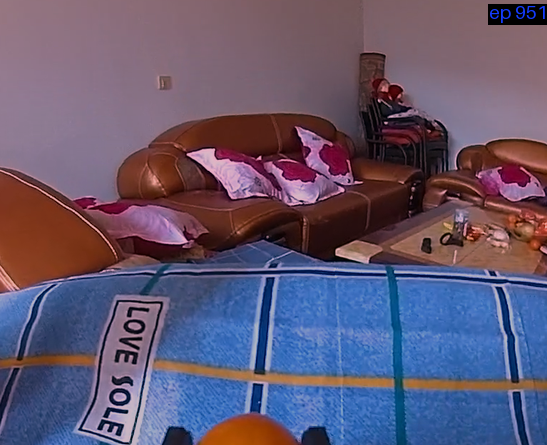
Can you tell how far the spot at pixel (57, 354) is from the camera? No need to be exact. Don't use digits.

Twenty-three centimetres.

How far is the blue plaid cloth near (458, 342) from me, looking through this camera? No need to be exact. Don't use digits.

Twenty-four centimetres.

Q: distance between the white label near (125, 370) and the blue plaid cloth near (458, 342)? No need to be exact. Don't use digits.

Twenty centimetres.

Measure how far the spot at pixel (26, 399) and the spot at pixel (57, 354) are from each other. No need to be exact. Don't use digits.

Four centimetres.

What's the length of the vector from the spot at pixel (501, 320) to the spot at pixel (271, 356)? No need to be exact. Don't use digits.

Fifteen centimetres.

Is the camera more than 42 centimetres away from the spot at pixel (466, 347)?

Nope.

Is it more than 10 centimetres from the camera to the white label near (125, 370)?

Yep.

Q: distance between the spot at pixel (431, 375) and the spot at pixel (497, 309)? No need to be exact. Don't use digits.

Seven centimetres.

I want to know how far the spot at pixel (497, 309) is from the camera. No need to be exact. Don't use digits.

Twenty-six centimetres.

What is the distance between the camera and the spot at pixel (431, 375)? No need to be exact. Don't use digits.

Twenty-three centimetres.

